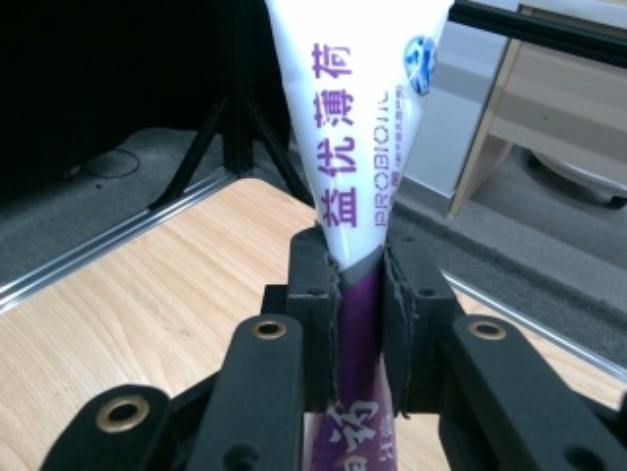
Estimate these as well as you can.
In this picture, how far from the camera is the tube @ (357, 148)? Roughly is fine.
85 millimeters.
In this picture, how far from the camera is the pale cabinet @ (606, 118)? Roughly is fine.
1079 millimeters.
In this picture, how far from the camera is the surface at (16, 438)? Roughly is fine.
286 millimeters.
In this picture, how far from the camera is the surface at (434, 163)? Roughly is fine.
1444 millimeters.
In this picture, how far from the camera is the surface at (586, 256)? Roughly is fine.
1377 millimeters.
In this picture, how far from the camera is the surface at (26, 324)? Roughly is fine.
352 millimeters.
